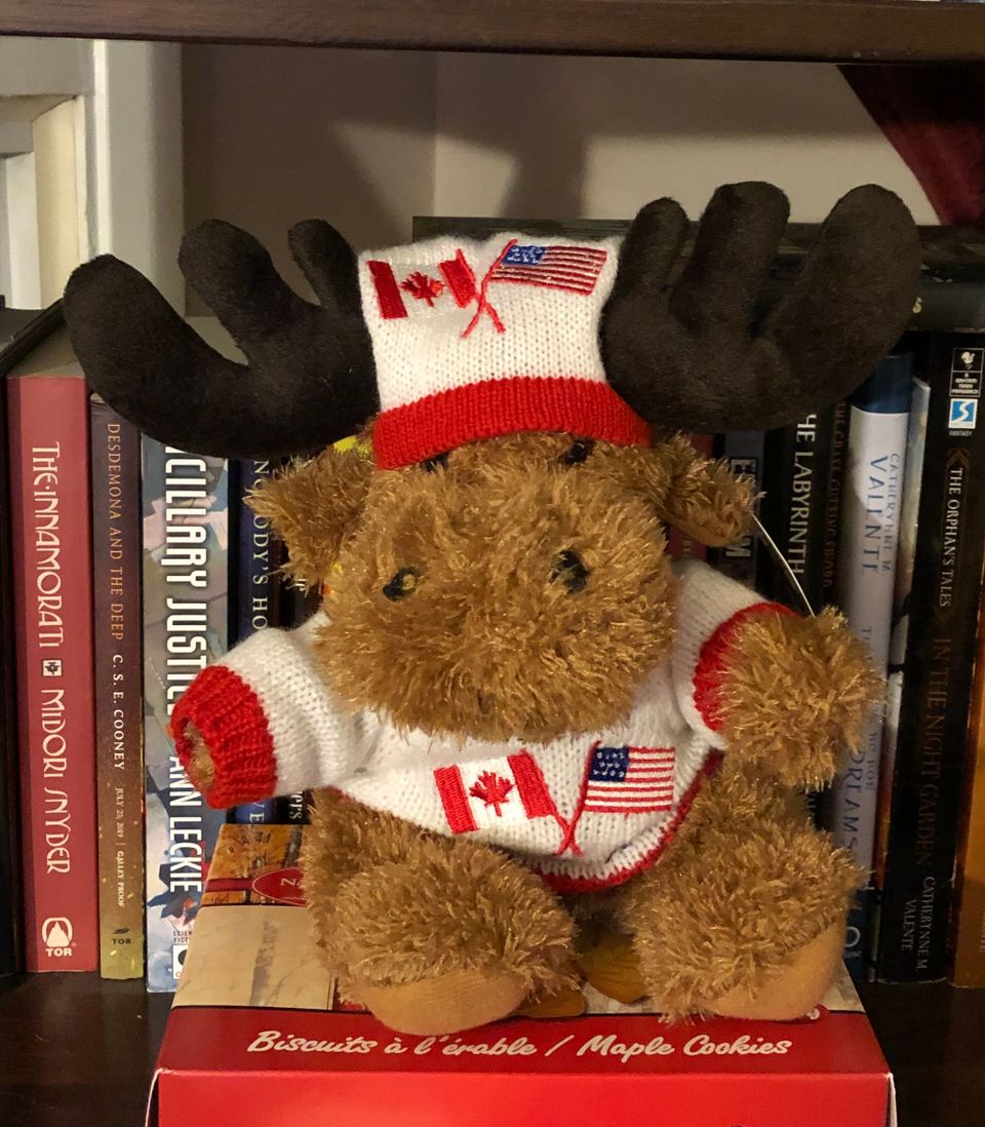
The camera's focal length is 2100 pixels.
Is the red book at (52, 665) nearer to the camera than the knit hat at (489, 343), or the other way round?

the knit hat

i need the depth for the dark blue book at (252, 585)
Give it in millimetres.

about 739 millimetres

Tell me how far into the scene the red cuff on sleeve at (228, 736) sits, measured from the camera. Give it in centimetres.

about 62.8 centimetres

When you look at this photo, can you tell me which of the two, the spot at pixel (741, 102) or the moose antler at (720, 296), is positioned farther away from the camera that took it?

the spot at pixel (741, 102)

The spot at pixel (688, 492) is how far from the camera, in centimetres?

about 65.0 centimetres

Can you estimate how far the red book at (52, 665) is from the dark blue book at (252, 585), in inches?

about 2.9 inches

